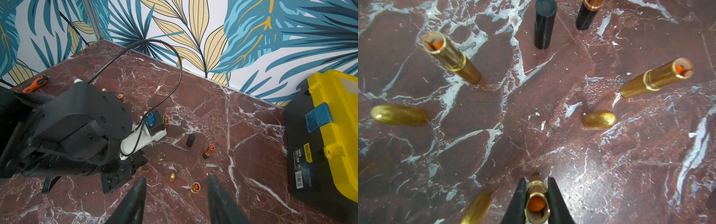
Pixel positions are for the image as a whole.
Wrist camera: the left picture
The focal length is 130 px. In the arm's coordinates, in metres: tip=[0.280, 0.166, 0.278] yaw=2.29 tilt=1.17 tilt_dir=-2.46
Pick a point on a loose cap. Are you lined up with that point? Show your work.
Loose cap: at (172, 176)
Spot straight below the gripper: (165, 211)
Error right in the image ~ 0.012 m
Error up in the image ~ 0.060 m
Image right, in the arm's axes = (cos(yaw), sin(yaw)) = (cos(2.29), sin(2.29)) = (-0.659, 0.752)
Image up, in the arm's axes = (-sin(yaw), cos(yaw)) = (-0.752, -0.659)
Move = error right * image right + error up * image up = 0.012 * (-0.659, 0.752) + 0.060 * (-0.752, -0.659) = (-0.053, -0.031) m
Target = tip + move = (0.280, 0.166) + (-0.053, -0.031) = (0.227, 0.135) m
Distance to move = sqrt((-0.053)**2 + (-0.031)**2) = 0.061 m
Lined up (within 0.02 m)? 0.061 >= 0.02, so no
